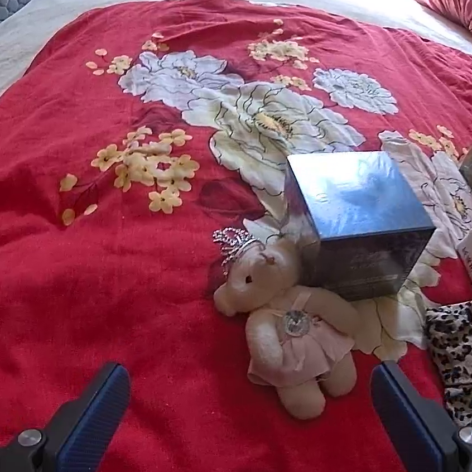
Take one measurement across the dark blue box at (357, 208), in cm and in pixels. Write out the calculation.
Real span ≈ 10.0 cm
Edge pixels: (355, 151), (361, 300)
Span in pixels = √((361 - 355)² + (300 - 151)²) = 149 px
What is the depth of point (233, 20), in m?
0.411
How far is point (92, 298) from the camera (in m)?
0.195
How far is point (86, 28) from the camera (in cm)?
37.1
